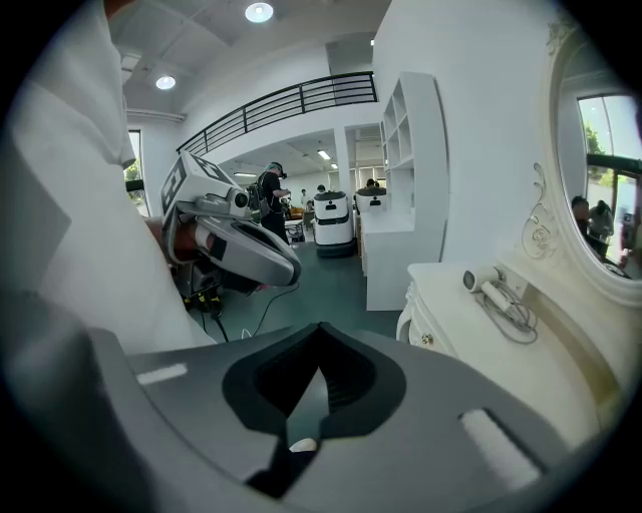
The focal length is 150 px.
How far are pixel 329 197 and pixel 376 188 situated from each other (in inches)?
32.41

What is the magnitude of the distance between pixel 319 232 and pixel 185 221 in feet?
8.62

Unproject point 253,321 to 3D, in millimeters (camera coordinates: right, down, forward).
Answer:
(-705, 741, 1446)

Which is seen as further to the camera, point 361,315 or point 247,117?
point 247,117

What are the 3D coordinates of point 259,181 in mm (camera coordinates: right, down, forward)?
(-798, -918, 1819)

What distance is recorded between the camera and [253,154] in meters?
3.90

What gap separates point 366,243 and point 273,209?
134.0cm

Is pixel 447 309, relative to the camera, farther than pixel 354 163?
No

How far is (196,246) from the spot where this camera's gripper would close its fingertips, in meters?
0.12

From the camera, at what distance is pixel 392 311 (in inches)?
51.96

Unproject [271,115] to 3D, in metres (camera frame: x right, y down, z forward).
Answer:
(-1.232, -3.451, 2.982)

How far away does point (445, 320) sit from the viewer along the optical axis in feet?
1.00

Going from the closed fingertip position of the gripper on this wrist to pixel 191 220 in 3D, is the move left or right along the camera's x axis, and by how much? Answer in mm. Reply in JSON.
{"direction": "left", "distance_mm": 116}

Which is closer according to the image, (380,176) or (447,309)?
(447,309)

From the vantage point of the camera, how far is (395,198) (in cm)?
166.1

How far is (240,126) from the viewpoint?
128.54 inches

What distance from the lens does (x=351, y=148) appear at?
397.5cm

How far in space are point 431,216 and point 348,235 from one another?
177.9 cm

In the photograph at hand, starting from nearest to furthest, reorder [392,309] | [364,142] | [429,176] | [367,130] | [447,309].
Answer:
[447,309] < [429,176] < [392,309] < [367,130] < [364,142]

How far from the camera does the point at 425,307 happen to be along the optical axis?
380 mm

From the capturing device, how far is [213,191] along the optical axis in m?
0.14

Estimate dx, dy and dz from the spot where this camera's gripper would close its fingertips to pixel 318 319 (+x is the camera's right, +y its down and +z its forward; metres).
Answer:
(-0.007, 0.610, 1.296)

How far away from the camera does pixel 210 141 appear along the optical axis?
3622 millimetres

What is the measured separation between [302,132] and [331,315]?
3.73 metres

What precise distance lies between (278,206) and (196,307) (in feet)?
5.86

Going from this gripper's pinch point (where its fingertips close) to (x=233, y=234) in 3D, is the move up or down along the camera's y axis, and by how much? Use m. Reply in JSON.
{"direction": "up", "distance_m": 0.066}

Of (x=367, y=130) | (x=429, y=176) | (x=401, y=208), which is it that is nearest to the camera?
(x=429, y=176)
